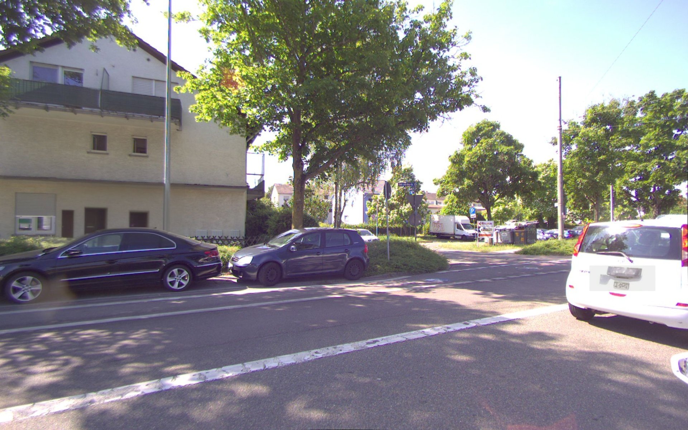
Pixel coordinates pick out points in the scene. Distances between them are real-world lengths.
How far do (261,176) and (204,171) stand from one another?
3.25 meters

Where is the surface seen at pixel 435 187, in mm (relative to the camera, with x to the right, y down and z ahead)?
(7013, -2241, 27726)

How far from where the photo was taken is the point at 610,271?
471cm

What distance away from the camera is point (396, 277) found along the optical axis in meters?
10.6

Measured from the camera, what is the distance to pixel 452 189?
26.6 metres

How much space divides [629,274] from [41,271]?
33.0 feet

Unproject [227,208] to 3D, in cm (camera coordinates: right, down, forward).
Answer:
(-612, -44, 1813)

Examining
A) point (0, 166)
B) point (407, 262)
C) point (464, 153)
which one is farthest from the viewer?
point (464, 153)

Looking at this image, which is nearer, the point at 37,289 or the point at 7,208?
the point at 37,289

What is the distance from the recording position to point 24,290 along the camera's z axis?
272 inches

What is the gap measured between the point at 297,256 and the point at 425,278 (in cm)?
365

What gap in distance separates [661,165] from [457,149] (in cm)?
1415

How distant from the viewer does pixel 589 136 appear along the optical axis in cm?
2198

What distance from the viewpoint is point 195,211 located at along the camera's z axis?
17.5 m

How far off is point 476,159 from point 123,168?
23702 millimetres

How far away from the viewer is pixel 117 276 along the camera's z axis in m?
7.74

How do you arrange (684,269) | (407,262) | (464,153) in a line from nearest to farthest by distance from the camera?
(684,269) < (407,262) < (464,153)

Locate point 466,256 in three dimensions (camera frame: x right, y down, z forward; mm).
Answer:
(5922, 1857, 17380)

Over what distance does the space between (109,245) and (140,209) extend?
8548mm

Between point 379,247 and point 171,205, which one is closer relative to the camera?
point 379,247

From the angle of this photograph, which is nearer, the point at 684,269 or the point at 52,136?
the point at 684,269

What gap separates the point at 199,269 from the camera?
28.3ft

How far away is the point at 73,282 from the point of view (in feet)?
24.1
